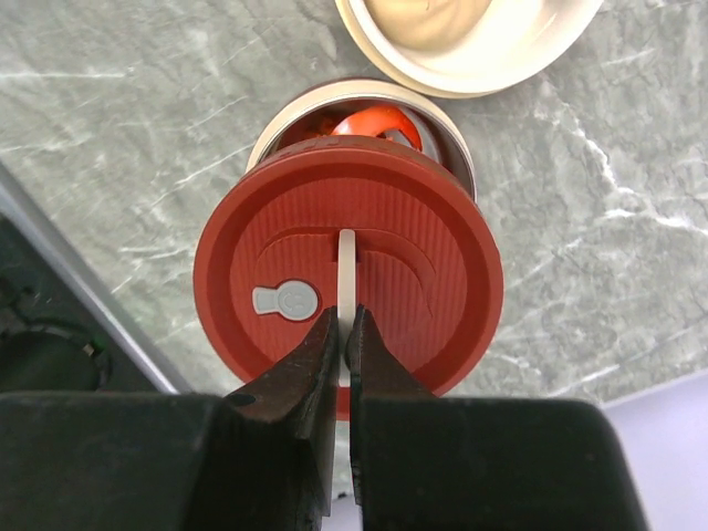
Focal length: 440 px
Does the surface at (48, 117) or the red-orange shrimp @ (371, 120) sit farther from the camera?
The surface at (48, 117)
In this picture, how far from the camera is the red lid @ (409, 254)?
Around 15.8 cm
Compute the depth of the red bowl @ (443, 232) in camera coordinates.
Around 15.4 cm
Given the surface at (69, 297) and the surface at (366, 162), return the one farther from the camera.
The surface at (69, 297)
Range to the surface at (438, 228)?
Around 15.3 cm
what is distance between the red-orange shrimp @ (371, 120) and the red lid @ (409, 254)
Around 7.3 cm
Can you tell how far the surface at (457, 351) is from the camera?
Around 17.1 cm
